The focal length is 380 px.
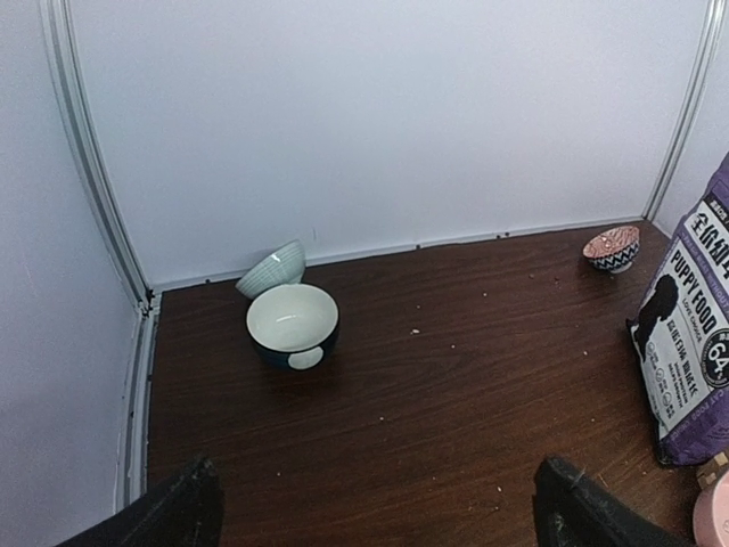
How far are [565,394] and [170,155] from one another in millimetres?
621

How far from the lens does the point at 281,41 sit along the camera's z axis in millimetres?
416

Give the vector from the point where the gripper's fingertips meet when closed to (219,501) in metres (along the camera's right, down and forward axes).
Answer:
(-0.046, 0.009, -0.001)

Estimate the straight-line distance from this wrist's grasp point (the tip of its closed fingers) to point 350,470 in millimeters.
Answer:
308

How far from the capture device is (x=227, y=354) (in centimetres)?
47.2

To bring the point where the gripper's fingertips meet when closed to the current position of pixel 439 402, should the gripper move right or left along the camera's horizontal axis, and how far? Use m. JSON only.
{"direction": "right", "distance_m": 0.075}

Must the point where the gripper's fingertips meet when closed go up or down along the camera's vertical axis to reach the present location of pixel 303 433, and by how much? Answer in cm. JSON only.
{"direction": "down", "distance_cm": 11.0}

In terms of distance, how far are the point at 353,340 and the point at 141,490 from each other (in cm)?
32.4

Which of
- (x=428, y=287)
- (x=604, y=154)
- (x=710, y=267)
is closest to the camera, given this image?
(x=710, y=267)

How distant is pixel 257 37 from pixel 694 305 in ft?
2.074

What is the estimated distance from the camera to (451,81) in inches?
20.32

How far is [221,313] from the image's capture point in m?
0.527

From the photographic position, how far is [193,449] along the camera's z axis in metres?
0.368

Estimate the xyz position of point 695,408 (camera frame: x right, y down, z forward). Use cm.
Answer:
(35.8, 13.7, 30.9)

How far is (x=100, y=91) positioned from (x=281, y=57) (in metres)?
0.249

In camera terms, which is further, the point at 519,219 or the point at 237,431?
the point at 519,219

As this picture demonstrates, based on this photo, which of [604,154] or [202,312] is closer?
[202,312]

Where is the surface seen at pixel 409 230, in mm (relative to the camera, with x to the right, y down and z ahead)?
(62, -97, 676)

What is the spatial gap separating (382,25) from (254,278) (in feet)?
1.250

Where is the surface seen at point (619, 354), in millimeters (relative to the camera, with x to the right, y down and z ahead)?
(365, 104, 488)

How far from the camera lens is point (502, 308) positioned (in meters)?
0.558

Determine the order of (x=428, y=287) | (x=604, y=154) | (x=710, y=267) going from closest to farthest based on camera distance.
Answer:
(x=710, y=267)
(x=428, y=287)
(x=604, y=154)

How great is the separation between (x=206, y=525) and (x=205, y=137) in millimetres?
503

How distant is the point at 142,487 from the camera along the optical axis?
322 millimetres

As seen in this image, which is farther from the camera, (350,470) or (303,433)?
(303,433)

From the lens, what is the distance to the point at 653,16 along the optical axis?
494 mm

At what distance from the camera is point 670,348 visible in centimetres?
38.0
